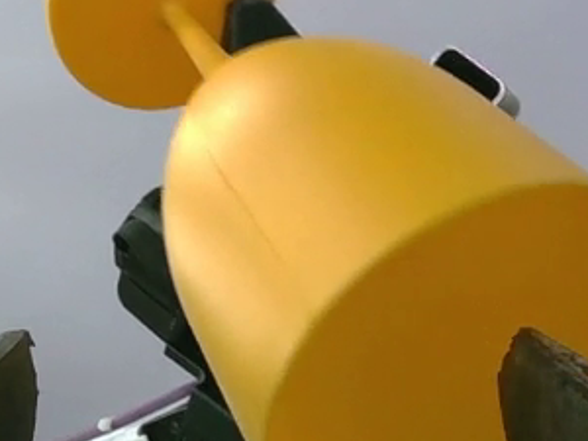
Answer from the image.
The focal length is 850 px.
### Depth estimate for the surface at 353,363, please. In mm, please. No need to be exact. Use a full sentence.
The photo places the surface at 353,363 at a depth of 136 millimeters.

### State how much farther from the camera the surface at 22,185 is than the surface at 587,375. In mm, please. No need to be exact. Use a full sentence.
The distance from the camera to the surface at 22,185 exceeds that to the surface at 587,375 by 754 millimeters.

### Between the surface at 343,171 and the surface at 126,98, what's the distance (mm)? No need to be exact. Use a full sentence.
Going straight from the surface at 343,171 to the surface at 126,98 covers 152 millimeters.

### Can you tell how far the surface at 126,98 is from the camera (mm)? No need to be exact. Use a full sentence.
Seen from the camera, the surface at 126,98 lies at a depth of 278 millimeters.

### distance camera the surface at 347,146
In mm, please. No need to be exact. Use a full sentence.
The range from the camera to the surface at 347,146 is 148 millimeters.

### What's the depth to the surface at 461,167 (mm)? No need to be exact. Use a full sentence.
The distance between the camera and the surface at 461,167 comes out to 135 millimeters.

### Please compute the straight-line distance between the surface at 353,363 and the surface at 461,167. In mm, please. No need to be exact. Use a full sentence.
A string stretched from the surface at 353,363 to the surface at 461,167 would measure 36 millimeters.

### How far is the surface at 587,375 from the surface at 347,146 (mm)? No need to be exact. Use a full sentence.
As the crow flies, the surface at 587,375 to the surface at 347,146 is 56 millimeters.

